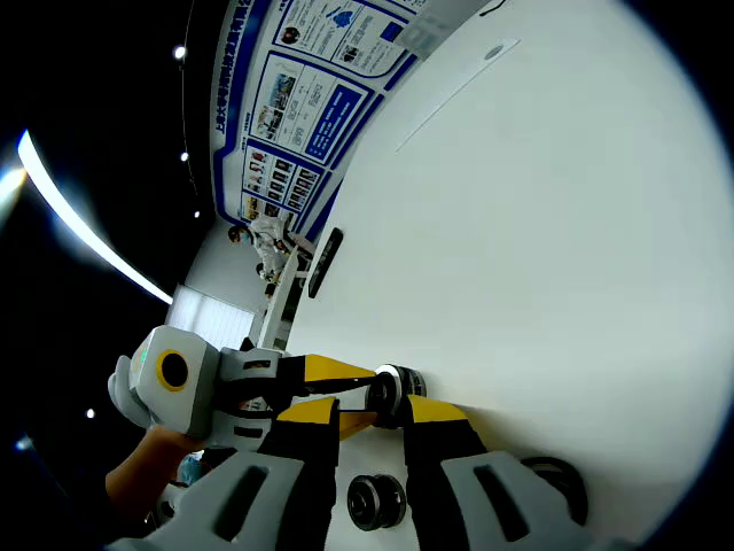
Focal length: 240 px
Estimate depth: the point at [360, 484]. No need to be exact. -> Approx. 113 mm
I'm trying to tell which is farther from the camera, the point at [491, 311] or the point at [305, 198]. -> The point at [305, 198]
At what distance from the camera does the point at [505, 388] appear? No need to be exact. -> Approx. 89 mm
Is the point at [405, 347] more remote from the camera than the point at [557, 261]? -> Yes
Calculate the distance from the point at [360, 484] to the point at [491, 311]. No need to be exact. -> Approx. 130 mm
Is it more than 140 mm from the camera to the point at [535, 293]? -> No
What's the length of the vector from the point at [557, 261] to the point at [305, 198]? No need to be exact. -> Approx. 3309 mm
